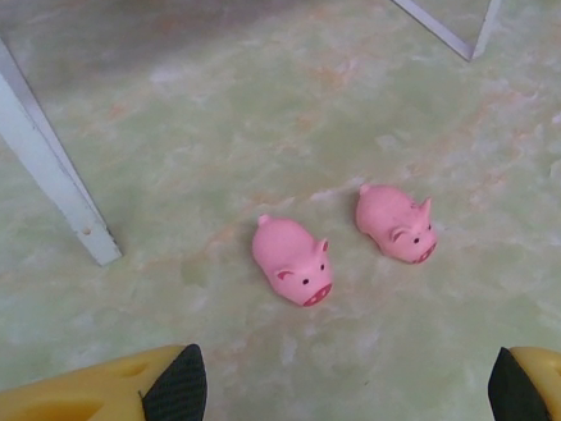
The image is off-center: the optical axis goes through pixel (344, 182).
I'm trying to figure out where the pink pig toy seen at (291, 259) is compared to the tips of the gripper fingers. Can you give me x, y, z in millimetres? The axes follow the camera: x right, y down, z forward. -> (-27, 7, 149)
